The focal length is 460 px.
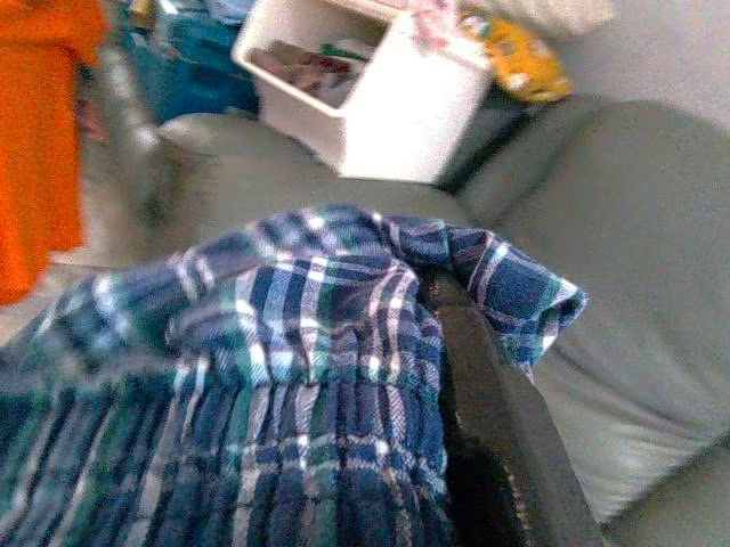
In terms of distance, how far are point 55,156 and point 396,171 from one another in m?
0.625

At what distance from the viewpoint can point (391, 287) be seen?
78 mm

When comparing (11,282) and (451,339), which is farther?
(11,282)

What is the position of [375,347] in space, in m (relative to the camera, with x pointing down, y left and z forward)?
(0.012, -0.001, 0.068)

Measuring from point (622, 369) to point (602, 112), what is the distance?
0.472 m

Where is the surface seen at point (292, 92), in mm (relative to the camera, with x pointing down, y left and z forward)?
(-311, 132, 818)

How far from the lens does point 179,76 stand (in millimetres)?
917

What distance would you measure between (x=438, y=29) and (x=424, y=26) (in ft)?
0.082

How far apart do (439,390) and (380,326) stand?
0.013m

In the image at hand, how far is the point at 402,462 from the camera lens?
0.191ft

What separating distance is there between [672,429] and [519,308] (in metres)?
0.801

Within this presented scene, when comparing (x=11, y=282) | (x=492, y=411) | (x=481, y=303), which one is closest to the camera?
(x=492, y=411)

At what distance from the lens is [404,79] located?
767mm

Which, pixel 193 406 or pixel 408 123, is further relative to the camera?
pixel 408 123

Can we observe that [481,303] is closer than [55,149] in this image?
Yes

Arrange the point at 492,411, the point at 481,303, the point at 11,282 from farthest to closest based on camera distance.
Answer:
1. the point at 11,282
2. the point at 481,303
3. the point at 492,411

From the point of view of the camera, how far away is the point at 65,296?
9.3 cm

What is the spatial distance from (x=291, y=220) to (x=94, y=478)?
74 millimetres

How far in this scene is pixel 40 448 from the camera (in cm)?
7.0

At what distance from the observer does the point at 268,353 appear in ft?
0.228

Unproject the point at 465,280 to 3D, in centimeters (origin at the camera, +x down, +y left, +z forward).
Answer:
(0.2, -2.0, 9.2)

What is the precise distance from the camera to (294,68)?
850 millimetres

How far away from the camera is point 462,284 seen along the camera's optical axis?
90mm
